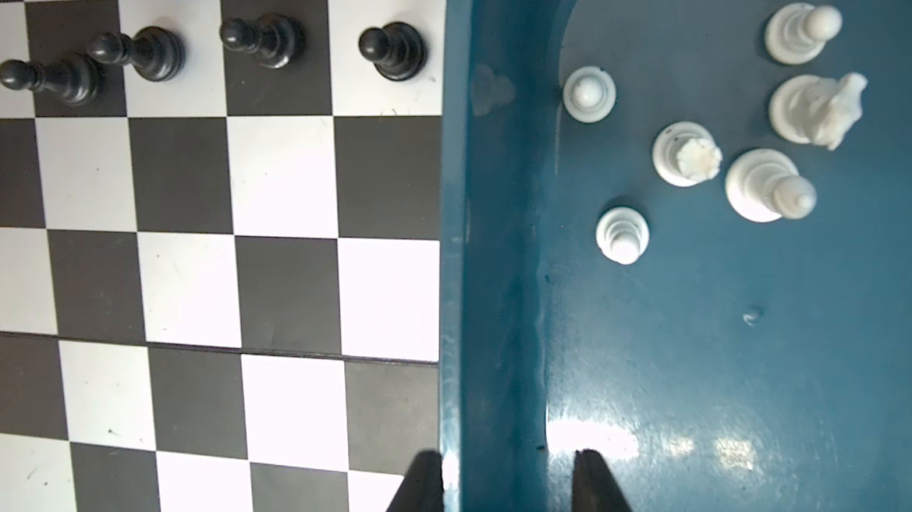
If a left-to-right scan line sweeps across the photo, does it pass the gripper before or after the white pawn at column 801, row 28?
before
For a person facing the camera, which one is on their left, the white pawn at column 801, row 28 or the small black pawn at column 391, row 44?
the white pawn
